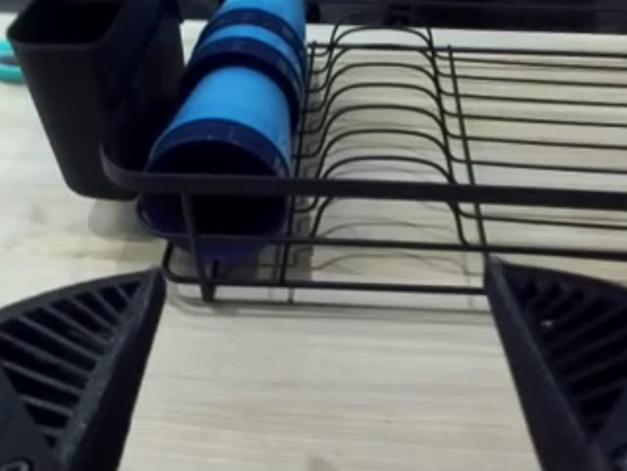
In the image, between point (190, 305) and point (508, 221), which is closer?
point (190, 305)

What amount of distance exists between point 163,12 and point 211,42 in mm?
37

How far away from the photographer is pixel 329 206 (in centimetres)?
44.8

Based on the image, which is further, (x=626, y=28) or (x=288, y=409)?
(x=626, y=28)

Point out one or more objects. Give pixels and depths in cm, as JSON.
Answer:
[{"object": "black utensil holder", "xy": [88, 49], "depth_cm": 33.2}]

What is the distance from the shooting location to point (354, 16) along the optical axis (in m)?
2.72

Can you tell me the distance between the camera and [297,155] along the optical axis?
0.47 m

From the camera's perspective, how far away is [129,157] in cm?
38.6

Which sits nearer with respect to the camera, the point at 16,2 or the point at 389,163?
the point at 389,163

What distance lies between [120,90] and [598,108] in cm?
36.0

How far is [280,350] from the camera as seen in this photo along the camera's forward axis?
0.36 metres

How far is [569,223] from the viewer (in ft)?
1.44

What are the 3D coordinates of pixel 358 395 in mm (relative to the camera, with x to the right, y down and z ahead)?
(22, 77, 345)

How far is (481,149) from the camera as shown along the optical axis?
497 mm

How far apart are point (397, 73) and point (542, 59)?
0.12 m

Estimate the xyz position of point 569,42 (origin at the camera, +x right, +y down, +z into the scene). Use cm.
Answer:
(22.2, -16.8, 61.4)

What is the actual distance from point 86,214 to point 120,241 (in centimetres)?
3.6

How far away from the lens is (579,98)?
0.55m
